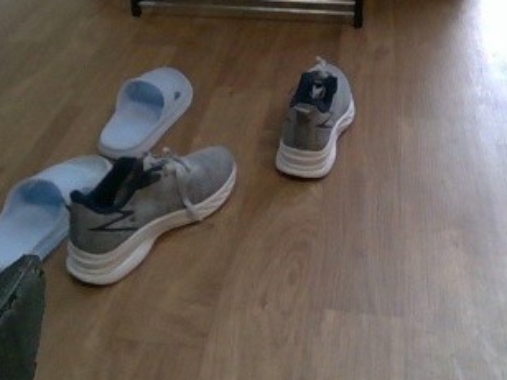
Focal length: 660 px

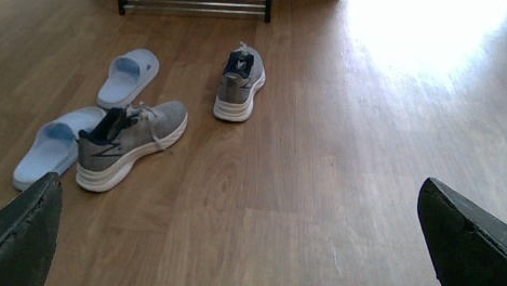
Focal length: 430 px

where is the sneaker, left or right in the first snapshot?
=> left
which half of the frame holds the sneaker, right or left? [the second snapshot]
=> left
